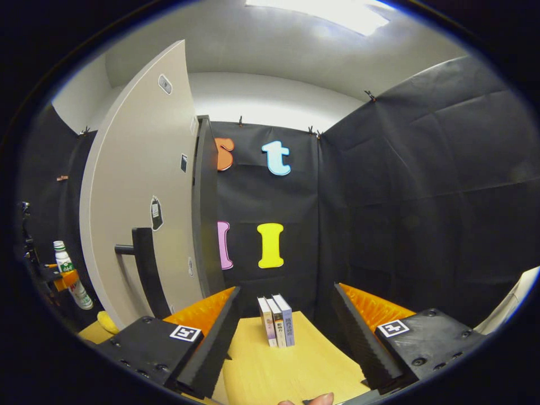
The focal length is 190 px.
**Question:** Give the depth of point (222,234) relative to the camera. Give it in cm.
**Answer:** 59.1 cm

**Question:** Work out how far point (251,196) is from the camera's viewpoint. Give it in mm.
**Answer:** 646 mm

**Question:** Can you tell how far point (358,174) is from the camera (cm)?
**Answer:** 51.3 cm

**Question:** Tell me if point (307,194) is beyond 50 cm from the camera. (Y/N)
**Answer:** Y

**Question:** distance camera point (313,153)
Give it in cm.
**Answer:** 77.8 cm

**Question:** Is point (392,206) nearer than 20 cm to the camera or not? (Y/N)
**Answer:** N

